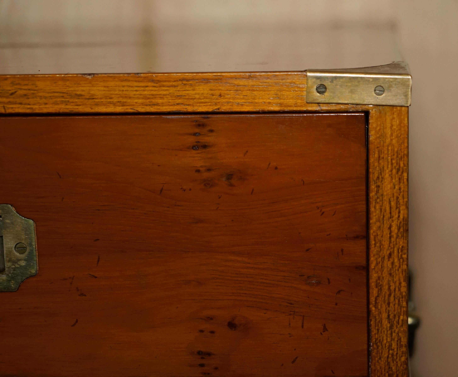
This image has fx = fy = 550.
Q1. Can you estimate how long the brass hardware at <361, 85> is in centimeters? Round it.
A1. around 5 cm

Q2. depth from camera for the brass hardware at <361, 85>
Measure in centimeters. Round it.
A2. That's 28 cm.

